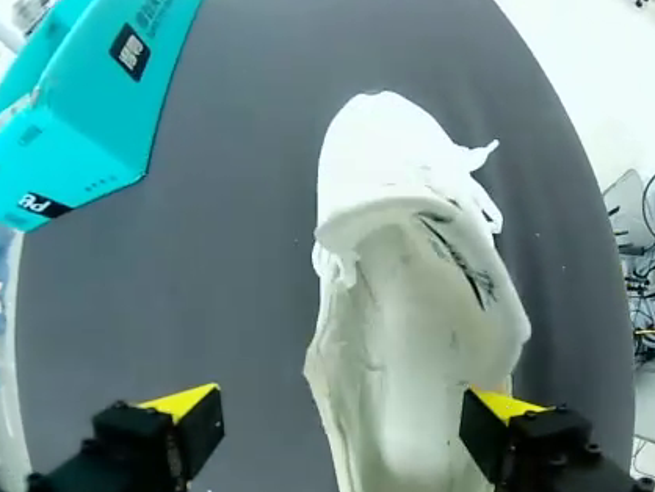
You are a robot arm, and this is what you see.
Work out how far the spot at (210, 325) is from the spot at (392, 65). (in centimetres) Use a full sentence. Taking depth into account, the spot at (210, 325) and the spot at (392, 65) are 28 cm apart.
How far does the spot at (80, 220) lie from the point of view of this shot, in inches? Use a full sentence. From the viewpoint of this photo, the spot at (80, 220) is 12 in away.
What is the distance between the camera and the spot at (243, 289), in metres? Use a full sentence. The spot at (243, 289) appears at a camera distance of 0.24 m.
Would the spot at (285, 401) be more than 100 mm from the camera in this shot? yes
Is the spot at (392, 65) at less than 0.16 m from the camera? no
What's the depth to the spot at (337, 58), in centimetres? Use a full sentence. The spot at (337, 58) appears at a camera distance of 29 cm.
